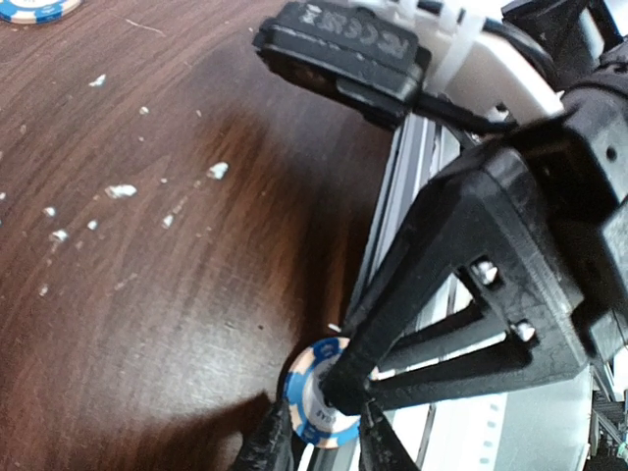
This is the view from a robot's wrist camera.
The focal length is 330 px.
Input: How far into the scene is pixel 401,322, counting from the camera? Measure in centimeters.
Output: Its depth is about 8.4 cm.
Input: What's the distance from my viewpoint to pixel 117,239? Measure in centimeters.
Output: 7.9 cm or so.
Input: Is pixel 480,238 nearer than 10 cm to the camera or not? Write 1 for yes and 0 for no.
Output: 1
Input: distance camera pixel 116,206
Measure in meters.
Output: Estimated at 0.081 m.
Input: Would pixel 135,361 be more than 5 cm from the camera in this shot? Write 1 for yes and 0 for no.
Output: 1
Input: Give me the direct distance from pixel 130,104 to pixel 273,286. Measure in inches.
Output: Just about 3.0 in.
